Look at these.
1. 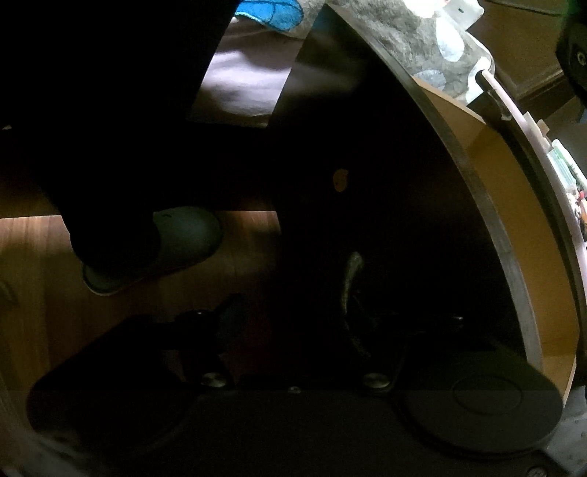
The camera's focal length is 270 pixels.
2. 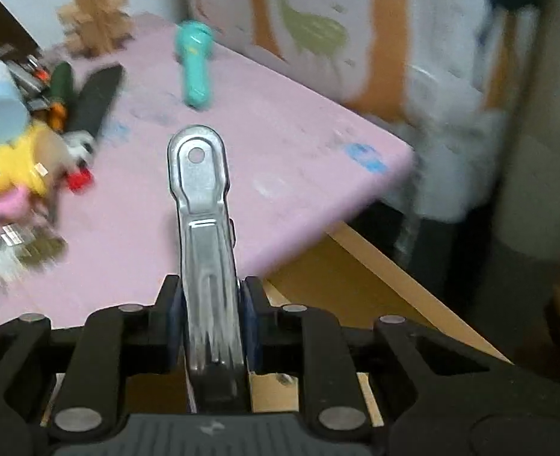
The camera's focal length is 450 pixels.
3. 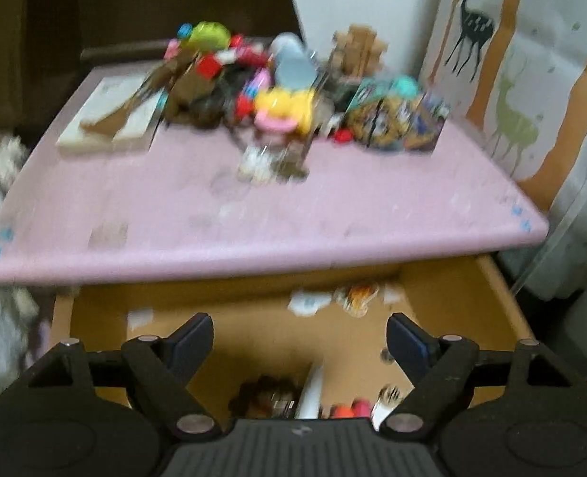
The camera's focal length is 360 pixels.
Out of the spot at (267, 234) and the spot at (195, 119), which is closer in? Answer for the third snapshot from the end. the spot at (195, 119)
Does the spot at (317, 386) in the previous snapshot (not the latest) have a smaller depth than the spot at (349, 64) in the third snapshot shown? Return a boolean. true
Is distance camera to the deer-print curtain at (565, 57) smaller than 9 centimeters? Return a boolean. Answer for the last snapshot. false
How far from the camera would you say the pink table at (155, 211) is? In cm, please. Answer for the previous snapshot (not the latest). 26.4 centimeters
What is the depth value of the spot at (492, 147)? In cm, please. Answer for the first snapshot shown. 28.7 centimeters
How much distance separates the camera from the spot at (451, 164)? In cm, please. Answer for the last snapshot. 32.0 centimeters
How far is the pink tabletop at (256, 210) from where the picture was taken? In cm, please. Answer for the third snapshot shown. 23.8 centimeters
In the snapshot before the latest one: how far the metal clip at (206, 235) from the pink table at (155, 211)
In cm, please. 13.2 centimeters
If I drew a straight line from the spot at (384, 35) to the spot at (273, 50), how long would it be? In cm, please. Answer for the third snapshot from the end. 15.5 centimeters
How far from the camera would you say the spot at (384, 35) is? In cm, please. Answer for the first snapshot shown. 27.0 centimeters
